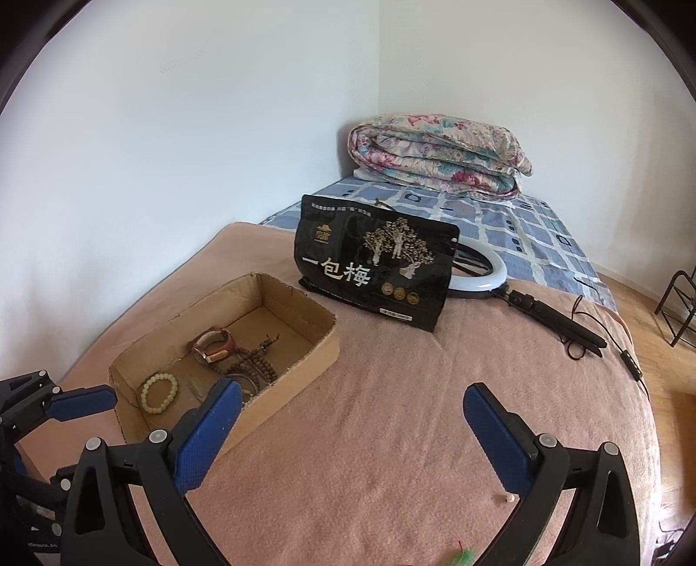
The box at (255, 305) doesn't move. Which way, right or left, does the black printed bag at (380, 260) need to travel in the image to reach it?
Answer:
left
Is the black printed bag at (380, 260) narrow enough to fit between fingers that open to 10 inches?
Answer:
yes
